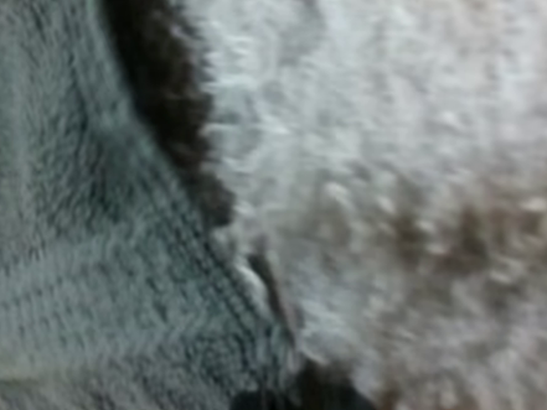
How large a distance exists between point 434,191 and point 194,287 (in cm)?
5.0

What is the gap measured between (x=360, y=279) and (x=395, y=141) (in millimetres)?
20

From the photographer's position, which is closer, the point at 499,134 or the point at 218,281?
the point at 499,134

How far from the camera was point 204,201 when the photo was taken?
12.2 cm

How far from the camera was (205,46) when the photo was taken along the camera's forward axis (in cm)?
11.0

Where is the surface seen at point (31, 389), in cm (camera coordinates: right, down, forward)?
(-5.7, 4.4, 17.8)

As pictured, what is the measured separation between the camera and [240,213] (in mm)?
117

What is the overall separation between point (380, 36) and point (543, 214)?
0.097ft

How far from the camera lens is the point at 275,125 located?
0.348 feet

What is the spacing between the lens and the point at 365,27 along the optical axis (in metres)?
0.096

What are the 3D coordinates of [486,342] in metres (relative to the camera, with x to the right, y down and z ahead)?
(0.027, 0.018, 0.097)

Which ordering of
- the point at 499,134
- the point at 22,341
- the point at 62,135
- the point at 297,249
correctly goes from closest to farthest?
the point at 499,134
the point at 297,249
the point at 62,135
the point at 22,341

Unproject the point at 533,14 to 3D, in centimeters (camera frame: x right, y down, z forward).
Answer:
(2.8, -2.0, 8.3)

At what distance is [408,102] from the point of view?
9.6 cm

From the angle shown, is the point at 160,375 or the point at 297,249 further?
the point at 160,375

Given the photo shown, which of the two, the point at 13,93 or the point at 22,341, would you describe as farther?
the point at 22,341

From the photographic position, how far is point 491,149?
0.092 meters

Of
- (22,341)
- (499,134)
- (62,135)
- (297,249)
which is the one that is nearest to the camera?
(499,134)

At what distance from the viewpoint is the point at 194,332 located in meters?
0.134

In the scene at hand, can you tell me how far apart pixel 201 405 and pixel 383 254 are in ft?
0.192

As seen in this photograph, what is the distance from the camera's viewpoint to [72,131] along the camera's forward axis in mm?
135

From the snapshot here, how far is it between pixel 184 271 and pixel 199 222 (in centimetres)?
1.1
